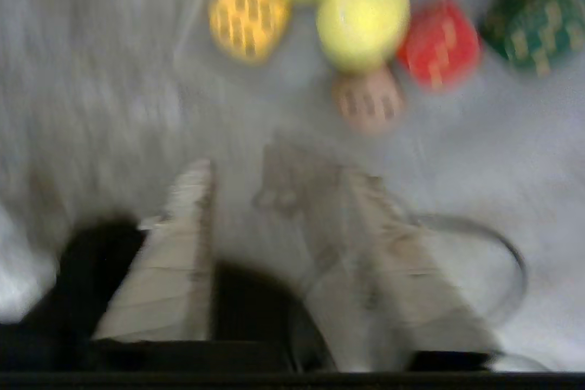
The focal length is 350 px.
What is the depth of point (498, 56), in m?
0.245
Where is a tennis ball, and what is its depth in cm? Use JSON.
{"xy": [361, 25], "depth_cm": 22.9}
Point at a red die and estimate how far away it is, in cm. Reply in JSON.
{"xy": [438, 54], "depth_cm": 24.2}
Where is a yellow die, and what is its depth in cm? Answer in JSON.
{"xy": [248, 22], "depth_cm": 24.6}
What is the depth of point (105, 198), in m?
0.471
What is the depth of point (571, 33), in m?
0.222
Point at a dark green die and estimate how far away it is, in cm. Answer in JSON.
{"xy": [534, 30], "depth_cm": 22.4}
